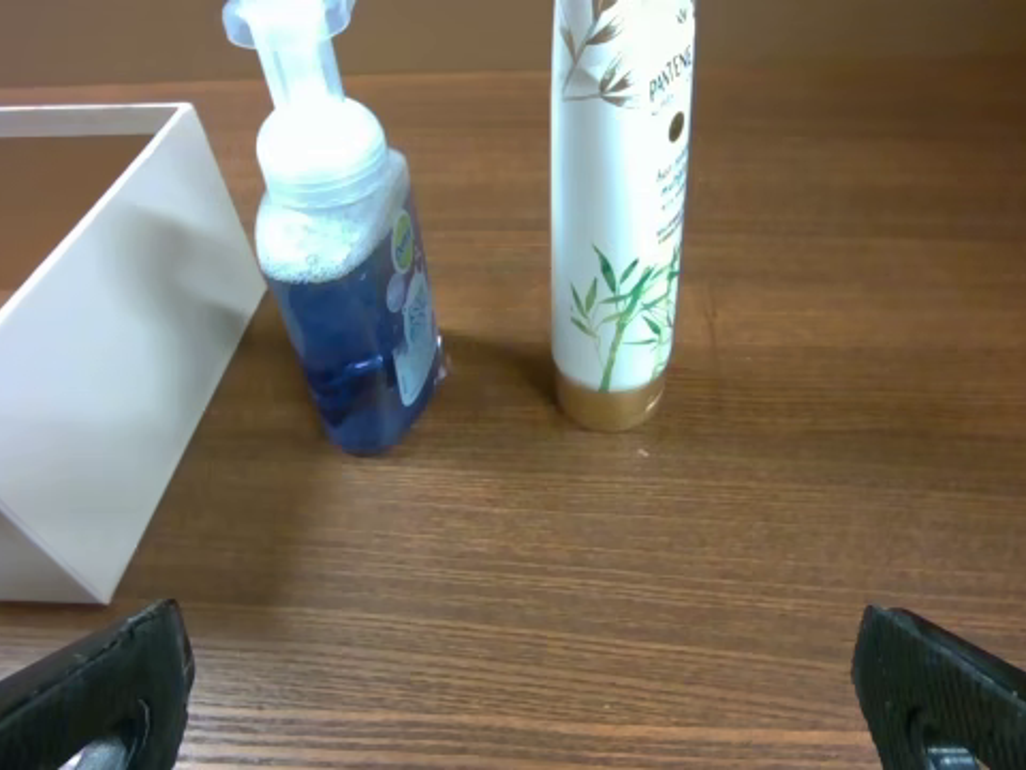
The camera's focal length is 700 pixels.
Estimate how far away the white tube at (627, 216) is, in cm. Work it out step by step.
Actual size ≈ 4.4 cm
Endpoints: (552, 216), (685, 216)
Size in pixels = 685 - 552 = 133 px
Depth = focal length · actual size / size in pixels = 700 · 4.4 / 133 = 23.2 cm
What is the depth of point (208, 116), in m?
0.53
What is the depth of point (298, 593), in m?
0.25
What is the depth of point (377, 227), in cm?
23.4
